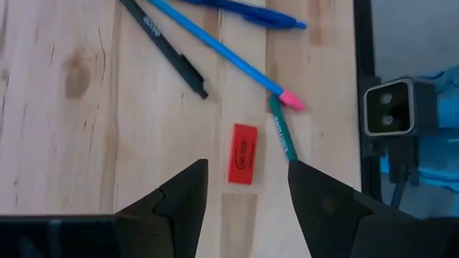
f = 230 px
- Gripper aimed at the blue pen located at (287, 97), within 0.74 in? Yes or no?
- No.
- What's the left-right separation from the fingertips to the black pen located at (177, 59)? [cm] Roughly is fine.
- 6 cm left, approximately.
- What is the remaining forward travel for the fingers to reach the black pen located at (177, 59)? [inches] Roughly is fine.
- Approx. 4 in.
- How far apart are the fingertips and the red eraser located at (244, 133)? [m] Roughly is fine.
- 0.09 m away.
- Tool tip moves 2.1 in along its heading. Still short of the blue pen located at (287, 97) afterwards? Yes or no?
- Yes.
